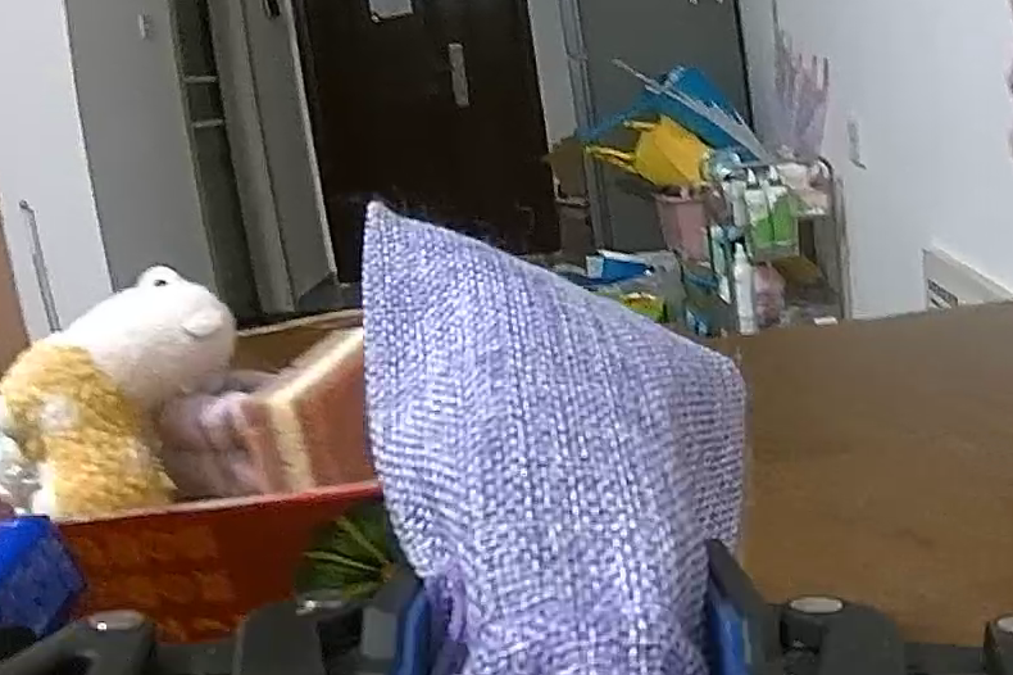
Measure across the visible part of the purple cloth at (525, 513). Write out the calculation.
Physical size ≈ 5.2 cm
Opposite edges: (393, 520), (740, 503)
Size in the image = √((740 - 393)² + (520 - 503)²) = 347 px
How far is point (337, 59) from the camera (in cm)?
460.5
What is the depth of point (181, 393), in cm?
40.9
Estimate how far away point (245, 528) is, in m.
0.253
